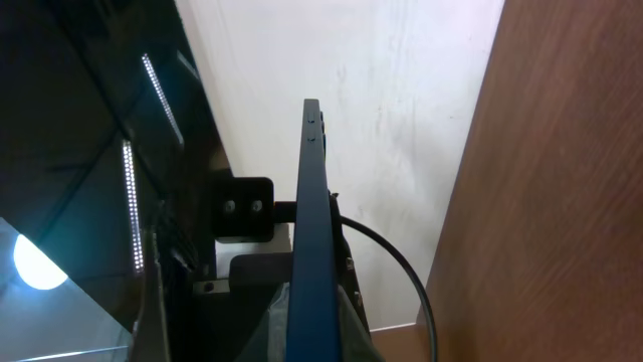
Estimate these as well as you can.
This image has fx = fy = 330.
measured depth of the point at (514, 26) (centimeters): 38
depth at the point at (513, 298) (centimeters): 45
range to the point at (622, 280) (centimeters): 28
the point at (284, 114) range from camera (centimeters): 47
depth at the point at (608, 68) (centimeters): 27
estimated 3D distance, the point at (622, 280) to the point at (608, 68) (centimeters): 18
